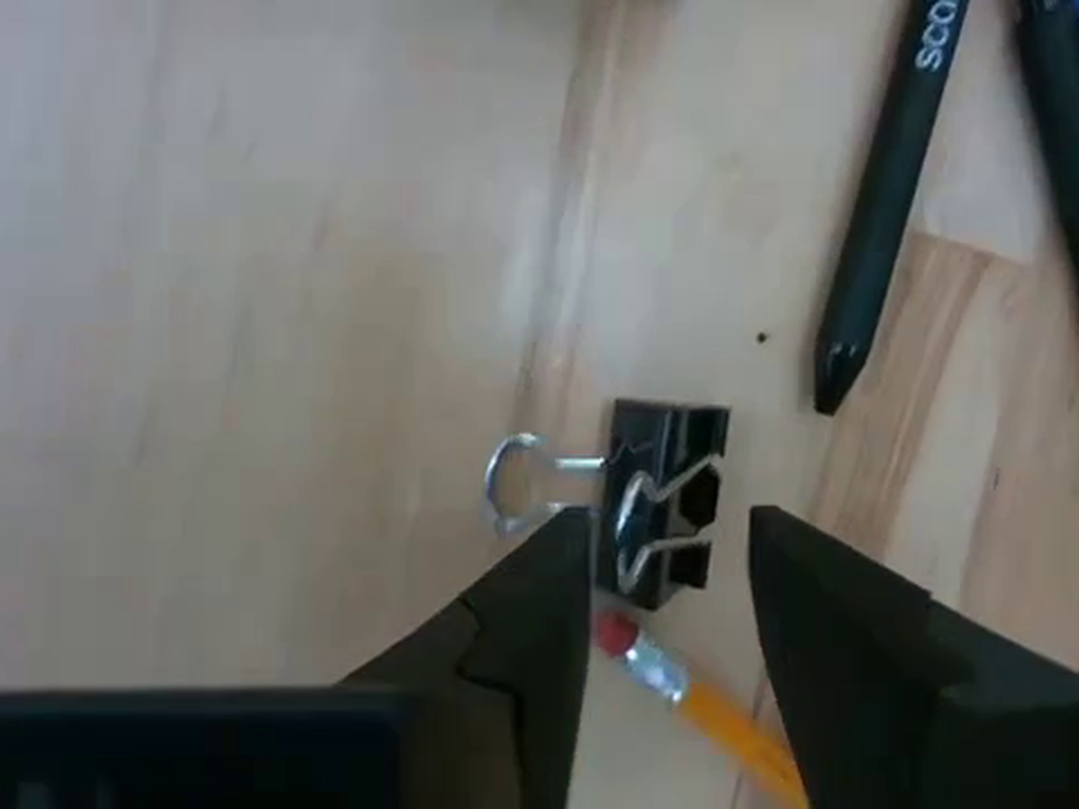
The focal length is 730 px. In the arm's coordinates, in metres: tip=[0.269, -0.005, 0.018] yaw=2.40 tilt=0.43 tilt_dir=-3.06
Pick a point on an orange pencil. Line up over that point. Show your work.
Orange pencil: pixel (702, 704)
Going straight down, the gripper lands at: (651, 527)
Gap right in the image ≈ 0.014 m
Gap up in the image ≈ -0.036 m
Image right, in the arm's axes = (cos(yaw), sin(yaw)) = (cos(2.40), sin(2.40)) = (-0.737, 0.675)
Image up, in the arm's axes = (-sin(yaw), cos(yaw)) = (-0.675, -0.737)
Move = gap right · image right + gap up · image up = 0.014 · (-0.737, 0.675) + (-0.036) · (-0.675, -0.737) = (0.014, 0.036) m
Target = tip + move = (0.269, -0.005) + (0.014, 0.036) = (0.283, 0.031) m
Distance to move = √(0.014² + 0.036²) = 0.039 m
Already lined up (within 0.02 m)? 0.039 ≥ 0.02, so no
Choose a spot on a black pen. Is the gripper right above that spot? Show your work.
Black pen: pixel (857, 333)
Going straight down, the gripper lands at: (651, 527)
Gap right in the image ≈ 0.041 m
Gap up in the image ≈ 0.032 m
Image right, in the arm's axes = (cos(yaw), sin(yaw)) = (cos(2.40), sin(2.40)) = (-0.737, 0.675)
Image up, in the arm's axes = (-sin(yaw), cos(yaw)) = (-0.675, -0.737)
Move = gap right · image right + gap up · image up = 0.041 · (-0.737, 0.675) + 0.032 · (-0.675, -0.737) = (-0.052, 0.004) m
Target = tip + move = (0.269, -0.005) + (-0.052, 0.004) = (0.217, -0.001) m
Distance to move = √((-0.052)² + 0.004²) = 0.052 m
Lined up (within 0.02 m)? 0.052 ≥ 0.02, so no
